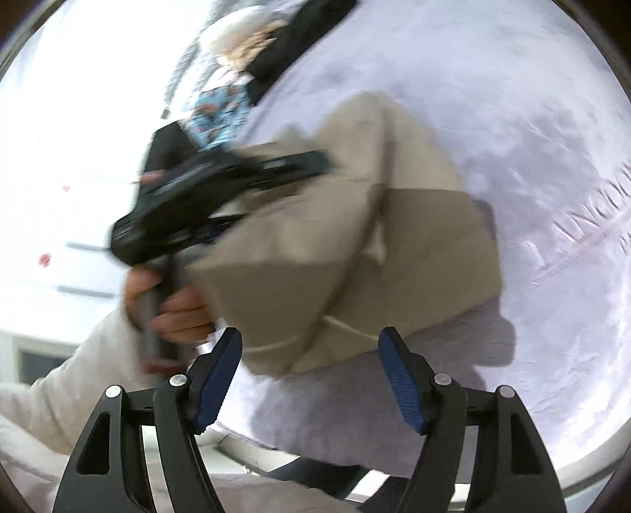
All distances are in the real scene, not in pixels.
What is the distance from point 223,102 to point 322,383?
0.98m

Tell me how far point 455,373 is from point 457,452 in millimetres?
156

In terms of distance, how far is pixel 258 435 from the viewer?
34.3cm

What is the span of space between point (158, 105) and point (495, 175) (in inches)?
88.25

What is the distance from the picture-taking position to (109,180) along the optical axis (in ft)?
5.05

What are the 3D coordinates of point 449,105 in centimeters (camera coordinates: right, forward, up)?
(15.9, 19.4, 18.6)

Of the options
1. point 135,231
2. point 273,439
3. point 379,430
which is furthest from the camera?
point 273,439

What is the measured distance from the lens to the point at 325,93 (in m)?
0.37

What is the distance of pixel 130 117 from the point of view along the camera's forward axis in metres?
1.40

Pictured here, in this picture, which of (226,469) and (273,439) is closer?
(273,439)

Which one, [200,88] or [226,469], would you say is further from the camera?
[226,469]

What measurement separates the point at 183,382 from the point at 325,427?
0.24 m

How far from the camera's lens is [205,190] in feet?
0.36

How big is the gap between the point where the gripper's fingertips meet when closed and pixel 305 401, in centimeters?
20.3

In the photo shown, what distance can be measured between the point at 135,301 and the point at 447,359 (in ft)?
0.82

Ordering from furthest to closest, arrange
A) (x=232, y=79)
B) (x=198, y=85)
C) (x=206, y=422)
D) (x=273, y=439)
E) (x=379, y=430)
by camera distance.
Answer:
(x=198, y=85), (x=232, y=79), (x=273, y=439), (x=379, y=430), (x=206, y=422)

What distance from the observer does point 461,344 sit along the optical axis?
17.0 cm

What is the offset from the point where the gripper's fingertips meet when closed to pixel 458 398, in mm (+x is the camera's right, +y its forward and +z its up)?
(50, -66, -7)

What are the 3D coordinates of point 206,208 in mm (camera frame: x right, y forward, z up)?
(-56, 122, 34)

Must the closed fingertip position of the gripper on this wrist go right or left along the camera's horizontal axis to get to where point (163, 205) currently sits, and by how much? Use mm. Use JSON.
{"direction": "left", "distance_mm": 75}

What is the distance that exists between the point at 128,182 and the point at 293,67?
2.07 metres

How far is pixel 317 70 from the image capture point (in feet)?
1.33

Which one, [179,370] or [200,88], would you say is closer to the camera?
[179,370]

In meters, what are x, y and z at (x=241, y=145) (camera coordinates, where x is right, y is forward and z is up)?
(-0.188, 0.598, 0.347)

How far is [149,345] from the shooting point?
0.418 feet

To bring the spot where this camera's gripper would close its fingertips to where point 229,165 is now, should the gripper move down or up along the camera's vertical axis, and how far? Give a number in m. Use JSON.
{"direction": "up", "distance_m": 0.085}

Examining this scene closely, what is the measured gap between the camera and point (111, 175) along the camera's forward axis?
155.0cm
